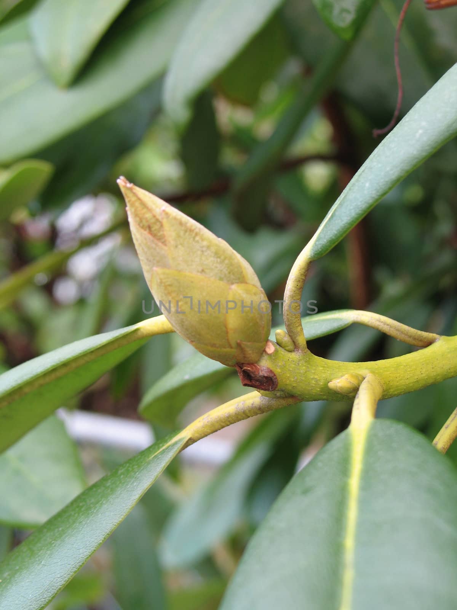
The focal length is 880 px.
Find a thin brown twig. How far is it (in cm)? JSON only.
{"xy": [228, 181], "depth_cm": 28.9}
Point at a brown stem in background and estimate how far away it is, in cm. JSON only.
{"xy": [345, 179], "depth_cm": 27.6}
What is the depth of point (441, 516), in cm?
14.2
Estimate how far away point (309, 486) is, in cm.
15.1
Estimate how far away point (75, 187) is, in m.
0.255
